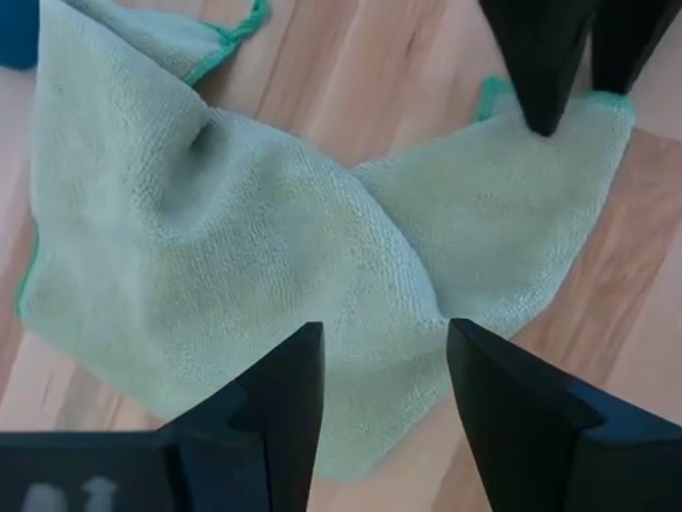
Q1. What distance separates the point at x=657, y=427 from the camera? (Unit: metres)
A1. 0.058 m

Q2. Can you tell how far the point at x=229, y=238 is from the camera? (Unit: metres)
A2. 0.227 m

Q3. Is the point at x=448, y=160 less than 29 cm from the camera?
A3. yes

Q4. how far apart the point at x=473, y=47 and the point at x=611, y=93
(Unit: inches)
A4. 2.6 in

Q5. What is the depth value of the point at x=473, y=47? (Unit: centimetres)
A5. 22.1 cm

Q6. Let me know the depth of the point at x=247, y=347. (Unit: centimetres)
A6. 23.4 cm

